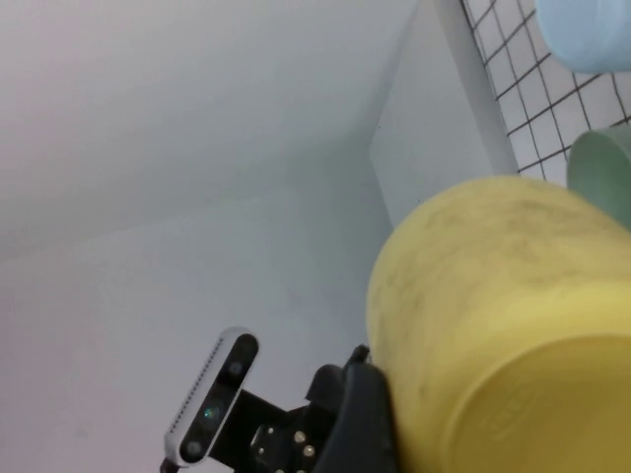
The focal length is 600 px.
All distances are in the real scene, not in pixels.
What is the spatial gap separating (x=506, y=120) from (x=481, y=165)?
10.6 centimetres

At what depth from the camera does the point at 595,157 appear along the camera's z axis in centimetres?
35.1

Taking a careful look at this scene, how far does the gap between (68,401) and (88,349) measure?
0.10m

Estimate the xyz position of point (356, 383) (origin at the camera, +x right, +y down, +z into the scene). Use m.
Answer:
(0.008, 0.023, 0.104)

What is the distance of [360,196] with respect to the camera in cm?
127.7

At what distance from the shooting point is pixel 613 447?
97 millimetres

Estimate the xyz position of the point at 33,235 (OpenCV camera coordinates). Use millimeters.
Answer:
(-512, -26, 1103)

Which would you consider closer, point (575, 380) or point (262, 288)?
point (575, 380)

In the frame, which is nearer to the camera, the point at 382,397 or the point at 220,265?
the point at 382,397

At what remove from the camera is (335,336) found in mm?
1256

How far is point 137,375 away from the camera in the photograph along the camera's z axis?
1.16 m

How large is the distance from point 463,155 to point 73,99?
1.570 ft

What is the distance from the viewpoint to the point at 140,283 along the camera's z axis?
1.18 meters

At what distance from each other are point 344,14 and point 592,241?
25.81 inches

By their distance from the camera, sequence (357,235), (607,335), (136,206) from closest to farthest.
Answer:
1. (607,335)
2. (136,206)
3. (357,235)

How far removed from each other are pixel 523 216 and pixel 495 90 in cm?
54.2

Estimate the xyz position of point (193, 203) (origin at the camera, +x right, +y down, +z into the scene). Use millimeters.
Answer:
(-241, -93, 1207)

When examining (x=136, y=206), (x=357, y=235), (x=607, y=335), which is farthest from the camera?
(x=357, y=235)

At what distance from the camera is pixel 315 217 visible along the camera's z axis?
1266 millimetres

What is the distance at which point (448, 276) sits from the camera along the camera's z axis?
0.11 meters

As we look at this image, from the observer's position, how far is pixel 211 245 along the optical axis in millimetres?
1225

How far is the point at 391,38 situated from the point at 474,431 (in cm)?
77.6
